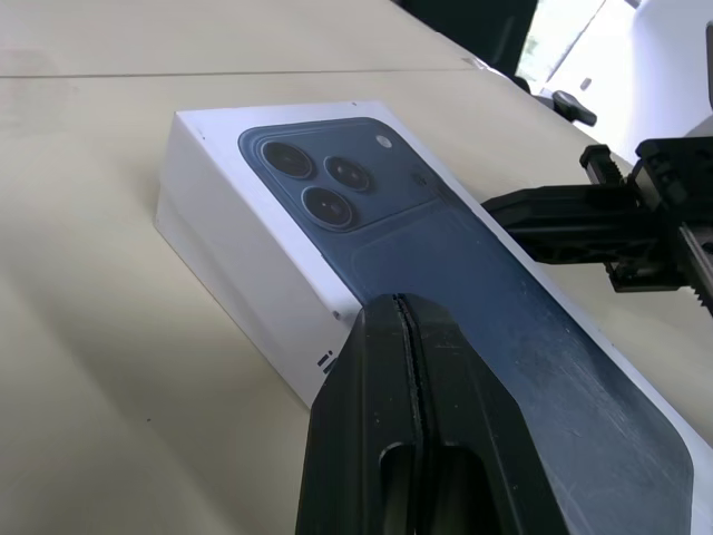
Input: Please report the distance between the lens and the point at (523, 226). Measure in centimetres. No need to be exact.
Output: 18 cm
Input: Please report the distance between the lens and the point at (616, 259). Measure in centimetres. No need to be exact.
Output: 18 cm
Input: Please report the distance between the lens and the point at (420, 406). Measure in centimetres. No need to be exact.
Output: 6 cm
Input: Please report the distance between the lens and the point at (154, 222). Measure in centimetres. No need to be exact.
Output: 15 cm
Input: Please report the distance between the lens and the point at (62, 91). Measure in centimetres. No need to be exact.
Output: 18 cm
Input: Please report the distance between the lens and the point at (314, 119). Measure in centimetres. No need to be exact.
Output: 15 cm
